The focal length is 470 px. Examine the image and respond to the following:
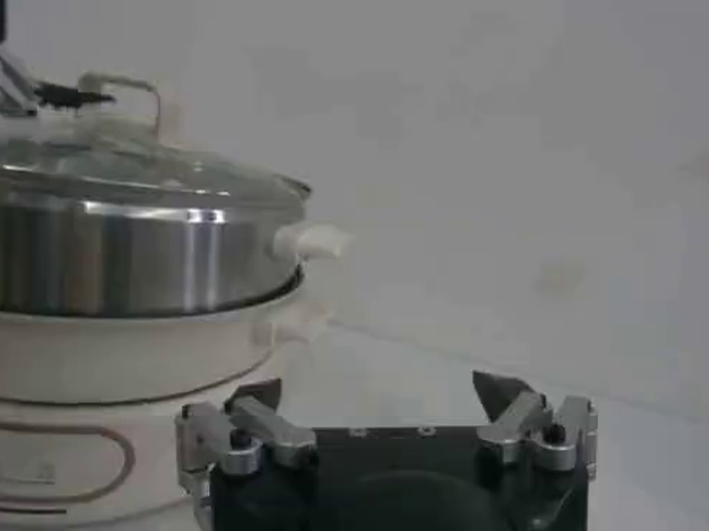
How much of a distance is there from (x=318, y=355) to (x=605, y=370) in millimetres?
380

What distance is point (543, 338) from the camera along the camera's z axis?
630mm

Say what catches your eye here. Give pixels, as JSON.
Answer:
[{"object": "handle", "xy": [126, 94]}, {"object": "glass lid", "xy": [97, 160]}]

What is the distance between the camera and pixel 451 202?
632 mm

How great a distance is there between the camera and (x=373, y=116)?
64.0 cm

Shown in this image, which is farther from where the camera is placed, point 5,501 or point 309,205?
point 309,205

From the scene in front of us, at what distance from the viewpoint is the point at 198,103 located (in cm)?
70.2

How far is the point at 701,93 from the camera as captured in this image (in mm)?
530

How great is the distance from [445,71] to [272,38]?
246 mm

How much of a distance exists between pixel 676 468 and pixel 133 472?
51.7 centimetres

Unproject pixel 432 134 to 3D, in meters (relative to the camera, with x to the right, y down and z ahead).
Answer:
(0.103, -0.172, 0.624)

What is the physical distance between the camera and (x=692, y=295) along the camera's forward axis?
570 millimetres

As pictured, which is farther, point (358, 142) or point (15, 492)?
point (358, 142)

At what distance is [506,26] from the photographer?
1.879ft

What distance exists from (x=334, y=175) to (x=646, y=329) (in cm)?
45.9

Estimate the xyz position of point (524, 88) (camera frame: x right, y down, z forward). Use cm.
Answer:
(21.1, -21.8, 58.1)

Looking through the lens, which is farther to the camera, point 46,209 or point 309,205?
point 309,205

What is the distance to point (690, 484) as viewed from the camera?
459 millimetres
